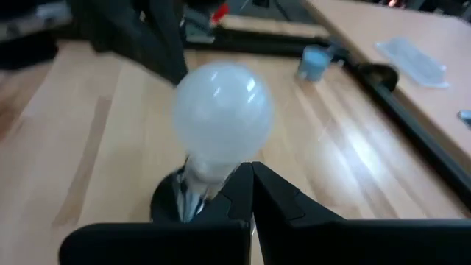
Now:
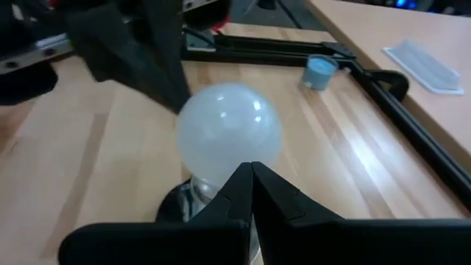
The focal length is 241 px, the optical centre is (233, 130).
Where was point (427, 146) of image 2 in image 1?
[416, 134]
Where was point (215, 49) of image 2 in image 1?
[213, 39]
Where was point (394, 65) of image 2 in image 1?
[385, 59]
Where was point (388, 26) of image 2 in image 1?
[380, 23]
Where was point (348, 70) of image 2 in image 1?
[342, 62]
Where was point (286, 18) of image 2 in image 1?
[280, 17]
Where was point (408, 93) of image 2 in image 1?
[398, 85]
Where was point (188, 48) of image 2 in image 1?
[188, 37]
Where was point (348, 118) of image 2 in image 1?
[342, 108]
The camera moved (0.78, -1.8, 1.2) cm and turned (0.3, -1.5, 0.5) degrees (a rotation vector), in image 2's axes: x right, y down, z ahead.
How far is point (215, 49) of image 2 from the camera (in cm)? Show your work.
Match in image 1: (213, 39)
Lens distortion: small
Without the rotation = (213, 39) rotated by (-0.3, 1.5, -0.5) degrees = (219, 41)
Disparity in y = 41 - 49 = -8 px, too small to triangulate
Depth by eye: about 42.3 cm
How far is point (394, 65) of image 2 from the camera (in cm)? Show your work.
Match in image 1: (385, 59)
Lens distortion: small
Without the rotation = (385, 59) rotated by (-0.3, 1.5, -0.5) degrees = (393, 58)
Disparity in y = 58 - 65 = -7 px, too small to triangulate
Depth by eye: about 52.0 cm
